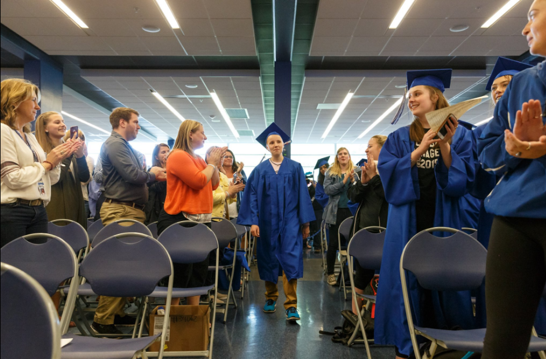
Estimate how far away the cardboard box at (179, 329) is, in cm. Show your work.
Edges: (149, 328), (209, 328)
Physical size ≈ 34.1 cm
Size in pixels = 209 - 149 = 60 px
Focal length ≈ 370 px
Distance from the camera = focal length × physical size / size in pixels = 370 × 34.1 / 60 = 210.3 cm
